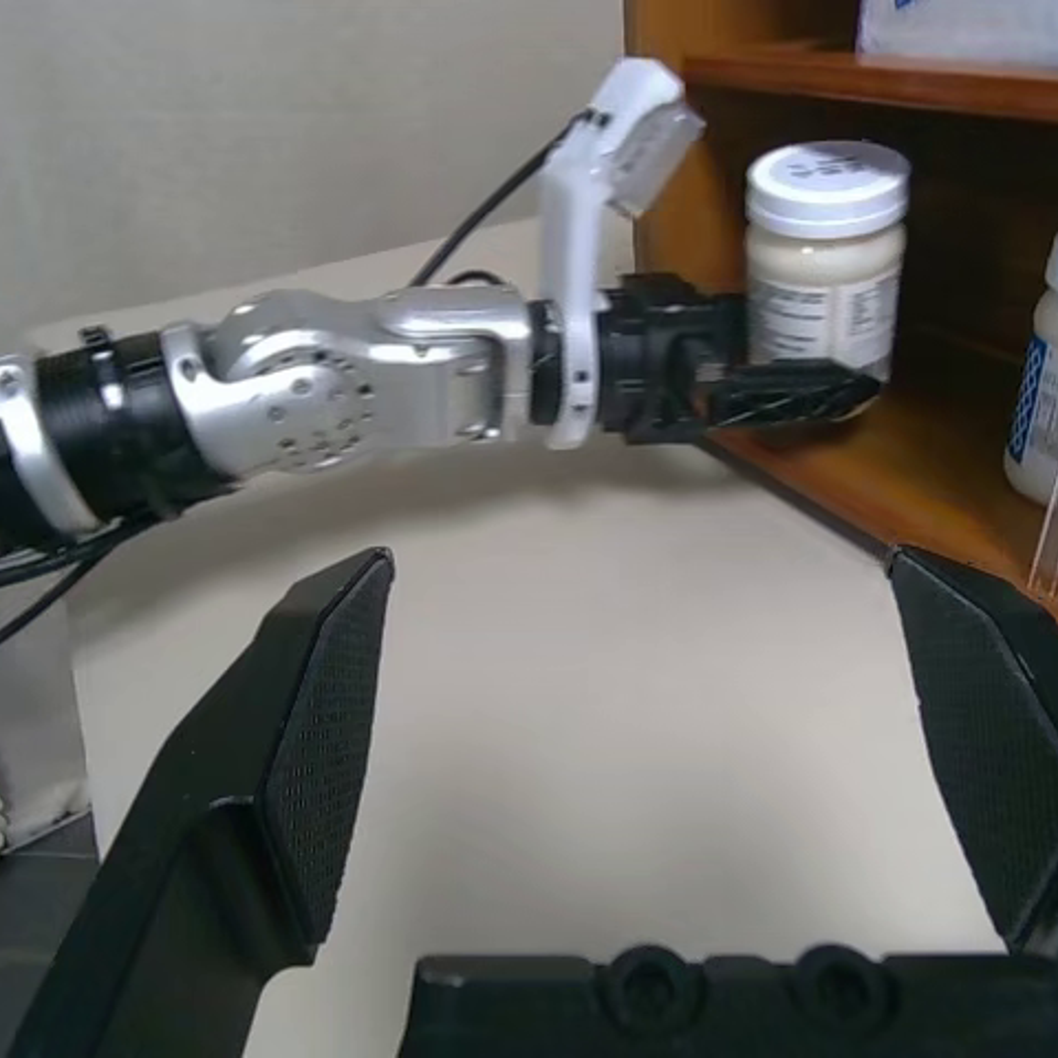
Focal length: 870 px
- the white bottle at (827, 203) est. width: 5.2 centimeters
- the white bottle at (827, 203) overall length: 7.8 centimeters
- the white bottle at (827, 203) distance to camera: 28.0 centimeters
